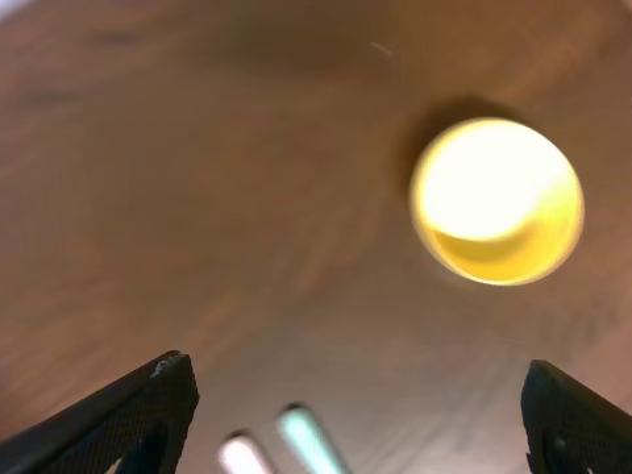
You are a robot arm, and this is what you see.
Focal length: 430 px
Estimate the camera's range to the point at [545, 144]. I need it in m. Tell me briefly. Approximately 0.313 m.
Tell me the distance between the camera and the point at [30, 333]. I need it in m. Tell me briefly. Looks like 0.365 m.
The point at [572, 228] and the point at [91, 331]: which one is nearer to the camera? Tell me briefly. It's the point at [572, 228].
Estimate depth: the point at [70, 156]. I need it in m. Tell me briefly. Somewhere near 0.373 m.
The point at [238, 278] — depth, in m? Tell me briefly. The depth is 0.356 m.
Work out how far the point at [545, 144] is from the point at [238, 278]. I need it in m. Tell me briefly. ~0.264 m
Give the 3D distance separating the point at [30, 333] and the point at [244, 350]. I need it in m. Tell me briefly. roughly 0.174 m
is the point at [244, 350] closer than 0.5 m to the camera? Yes.
